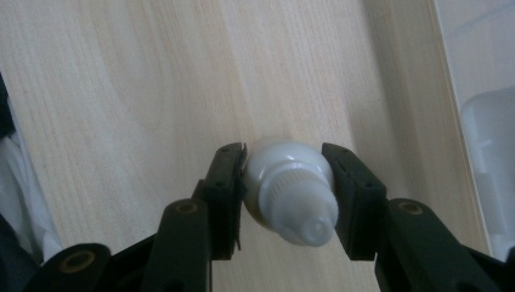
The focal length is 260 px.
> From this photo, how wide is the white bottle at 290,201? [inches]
1.0
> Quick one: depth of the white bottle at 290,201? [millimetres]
72
